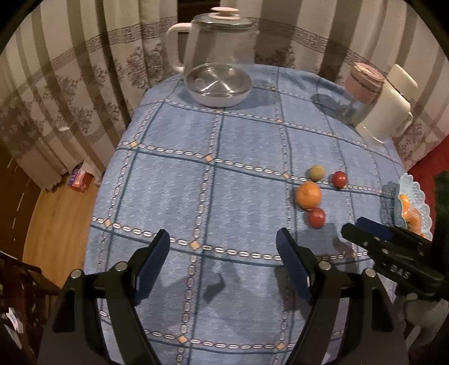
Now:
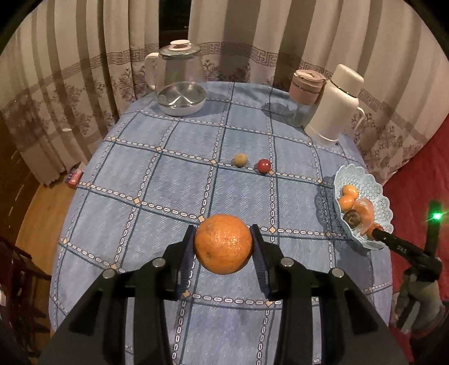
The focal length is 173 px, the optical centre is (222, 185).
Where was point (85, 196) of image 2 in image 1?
[108, 242]
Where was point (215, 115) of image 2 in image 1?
[266, 107]
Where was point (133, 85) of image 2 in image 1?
[145, 68]
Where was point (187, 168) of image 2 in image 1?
[256, 186]
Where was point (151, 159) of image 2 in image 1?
[203, 177]
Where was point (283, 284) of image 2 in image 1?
on the gripper
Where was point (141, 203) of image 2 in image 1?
[202, 247]
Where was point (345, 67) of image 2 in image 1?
[401, 68]
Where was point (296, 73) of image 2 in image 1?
[358, 68]
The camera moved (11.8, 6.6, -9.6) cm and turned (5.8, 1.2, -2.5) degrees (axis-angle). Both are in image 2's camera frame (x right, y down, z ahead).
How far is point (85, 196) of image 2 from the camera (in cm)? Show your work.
In image 1: (108, 242)
Lens distortion: too large to triangulate
Estimated depth ≈ 27.1 cm
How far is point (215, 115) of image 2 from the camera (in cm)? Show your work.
In image 1: (266, 107)
Lens distortion: too large to triangulate
Estimated depth ≈ 46.3 cm
